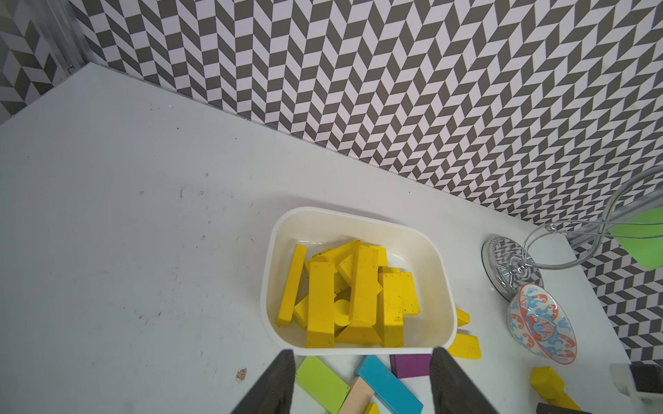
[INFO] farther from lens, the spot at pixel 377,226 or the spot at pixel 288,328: the spot at pixel 377,226
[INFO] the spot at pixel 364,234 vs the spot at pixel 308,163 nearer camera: the spot at pixel 364,234
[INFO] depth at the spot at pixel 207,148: 362 millimetres
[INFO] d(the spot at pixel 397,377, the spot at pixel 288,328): 153 millimetres
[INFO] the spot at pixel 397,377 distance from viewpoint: 300 millimetres
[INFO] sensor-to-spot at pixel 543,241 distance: 645 millimetres
